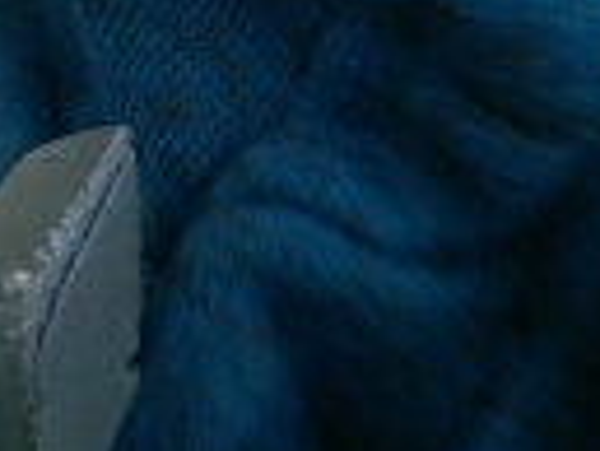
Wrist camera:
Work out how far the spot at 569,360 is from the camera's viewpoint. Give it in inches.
Estimated at 4.5 inches.
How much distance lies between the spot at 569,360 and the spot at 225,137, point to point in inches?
Around 1.9 inches.
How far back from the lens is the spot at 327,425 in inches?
The depth is 4.6 inches.
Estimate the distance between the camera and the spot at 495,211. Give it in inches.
Somewhere near 4.6 inches.
